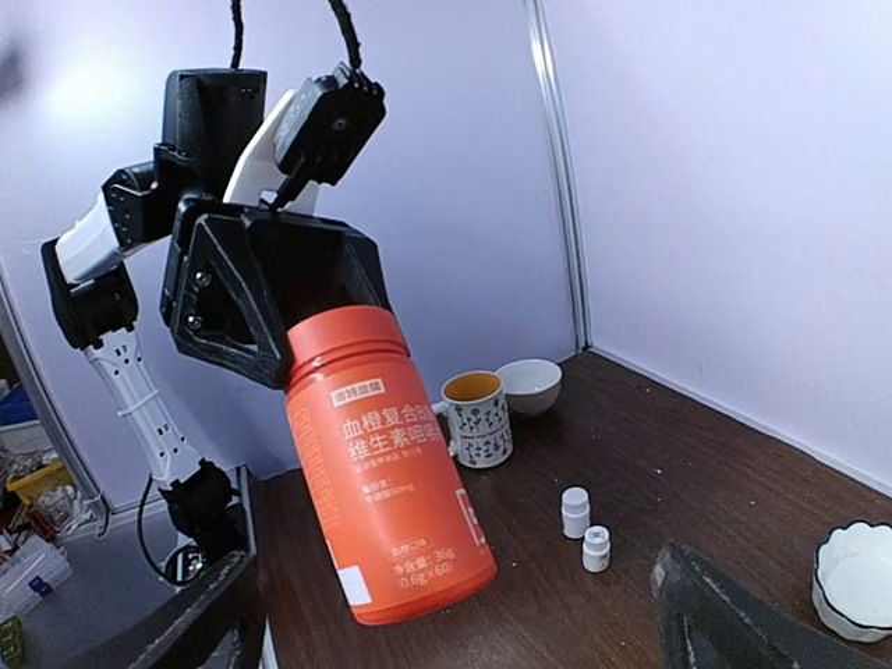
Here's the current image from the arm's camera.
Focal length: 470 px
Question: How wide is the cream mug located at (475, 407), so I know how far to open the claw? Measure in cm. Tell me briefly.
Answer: The cream mug located at (475, 407) is roughly 8.3 cm across.

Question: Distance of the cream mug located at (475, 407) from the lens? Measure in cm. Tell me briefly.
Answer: The cream mug located at (475, 407) is at a depth of 62.0 cm.

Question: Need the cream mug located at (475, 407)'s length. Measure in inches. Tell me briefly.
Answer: End to end, the cream mug located at (475, 407) spans about 5.5 in.

